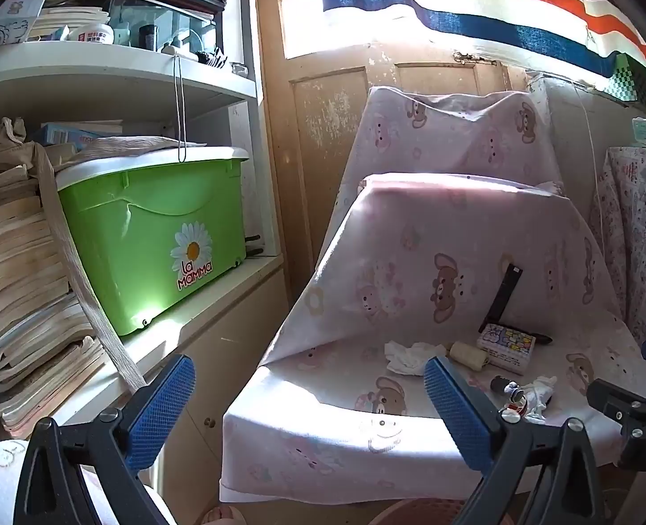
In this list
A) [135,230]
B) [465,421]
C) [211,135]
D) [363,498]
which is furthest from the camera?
[211,135]

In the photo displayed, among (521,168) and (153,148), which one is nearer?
(153,148)

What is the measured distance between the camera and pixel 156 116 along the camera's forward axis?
0.559 metres

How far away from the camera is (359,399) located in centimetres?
25.5

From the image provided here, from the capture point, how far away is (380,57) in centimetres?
58.9

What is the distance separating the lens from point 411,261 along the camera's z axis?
32.8cm

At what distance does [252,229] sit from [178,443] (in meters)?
0.548

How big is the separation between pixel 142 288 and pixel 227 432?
0.266m

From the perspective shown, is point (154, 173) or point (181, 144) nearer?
point (154, 173)

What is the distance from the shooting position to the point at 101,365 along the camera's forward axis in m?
0.269

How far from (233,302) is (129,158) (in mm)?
339

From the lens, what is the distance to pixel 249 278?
0.570 metres

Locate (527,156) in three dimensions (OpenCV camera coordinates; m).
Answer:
(0.419, -0.221, 0.410)

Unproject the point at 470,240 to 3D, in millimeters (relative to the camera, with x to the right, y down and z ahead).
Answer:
(185, -29, 307)

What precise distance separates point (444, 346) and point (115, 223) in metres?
0.476

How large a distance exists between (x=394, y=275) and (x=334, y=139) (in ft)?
1.798

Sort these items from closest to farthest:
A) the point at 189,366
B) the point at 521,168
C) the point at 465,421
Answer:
the point at 465,421 < the point at 189,366 < the point at 521,168

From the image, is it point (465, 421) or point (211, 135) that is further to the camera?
point (211, 135)

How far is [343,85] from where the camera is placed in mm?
663

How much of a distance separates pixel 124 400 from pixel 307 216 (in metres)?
0.694

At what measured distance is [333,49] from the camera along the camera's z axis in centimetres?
61.7

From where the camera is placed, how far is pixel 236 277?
1.860 feet

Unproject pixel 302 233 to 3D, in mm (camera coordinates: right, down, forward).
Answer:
(-64, -90, 854)
